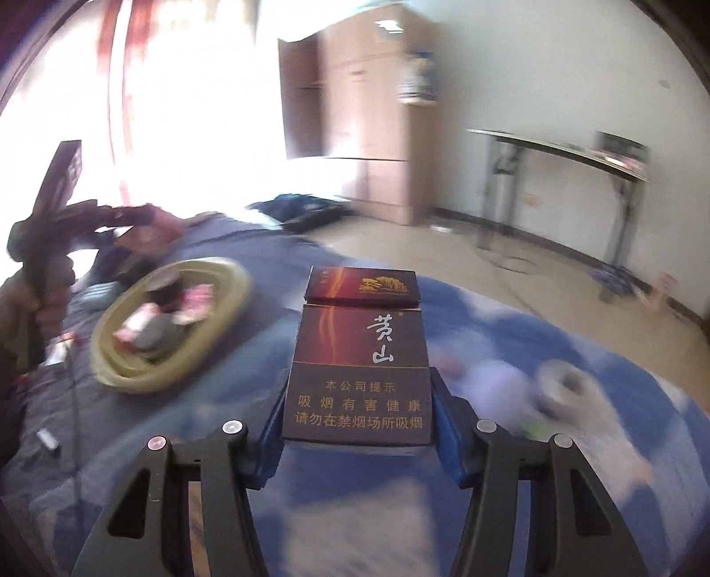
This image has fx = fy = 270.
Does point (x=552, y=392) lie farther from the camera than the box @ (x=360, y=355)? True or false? True
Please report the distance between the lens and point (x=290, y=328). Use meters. 0.306 meters
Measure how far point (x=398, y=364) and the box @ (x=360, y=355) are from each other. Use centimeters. 1.5 centimeters
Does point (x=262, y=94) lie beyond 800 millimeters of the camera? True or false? True
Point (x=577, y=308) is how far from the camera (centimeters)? 97.3 centimeters
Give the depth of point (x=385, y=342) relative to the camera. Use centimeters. 10.9 centimeters
